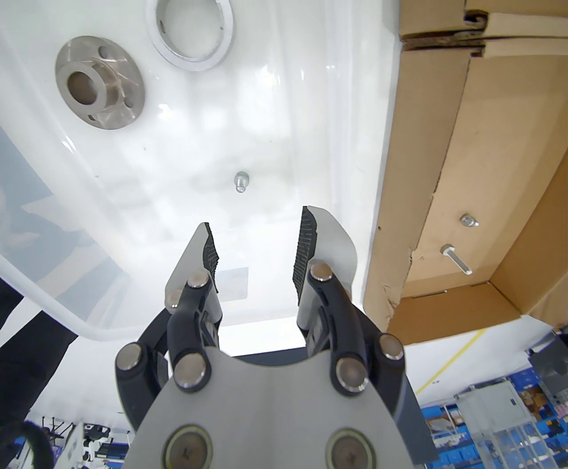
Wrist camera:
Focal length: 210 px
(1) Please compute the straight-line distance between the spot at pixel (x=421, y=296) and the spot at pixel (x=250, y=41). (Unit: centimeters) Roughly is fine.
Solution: The distance of the spot at pixel (x=421, y=296) from the spot at pixel (x=250, y=41) is about 38 cm.
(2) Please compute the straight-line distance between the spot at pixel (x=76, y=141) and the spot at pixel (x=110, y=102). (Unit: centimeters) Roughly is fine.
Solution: The distance of the spot at pixel (x=76, y=141) from the spot at pixel (x=110, y=102) is about 6 cm.
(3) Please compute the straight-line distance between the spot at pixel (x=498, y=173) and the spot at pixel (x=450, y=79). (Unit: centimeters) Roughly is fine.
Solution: The distance of the spot at pixel (x=498, y=173) from the spot at pixel (x=450, y=79) is about 17 cm.
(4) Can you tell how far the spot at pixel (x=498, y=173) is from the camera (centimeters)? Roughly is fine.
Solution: The image puts the spot at pixel (x=498, y=173) at a depth of 20 cm.
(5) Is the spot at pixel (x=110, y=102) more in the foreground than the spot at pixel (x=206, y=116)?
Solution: yep
